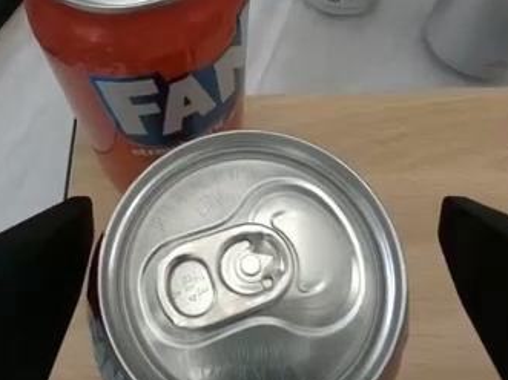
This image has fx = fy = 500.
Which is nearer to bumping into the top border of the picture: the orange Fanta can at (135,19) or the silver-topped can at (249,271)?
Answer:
the orange Fanta can
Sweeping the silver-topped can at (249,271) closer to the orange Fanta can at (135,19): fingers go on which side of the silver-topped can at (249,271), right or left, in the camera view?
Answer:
right
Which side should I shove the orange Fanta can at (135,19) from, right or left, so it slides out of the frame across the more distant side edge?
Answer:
left
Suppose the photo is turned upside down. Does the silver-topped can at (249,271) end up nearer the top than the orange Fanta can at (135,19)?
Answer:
yes
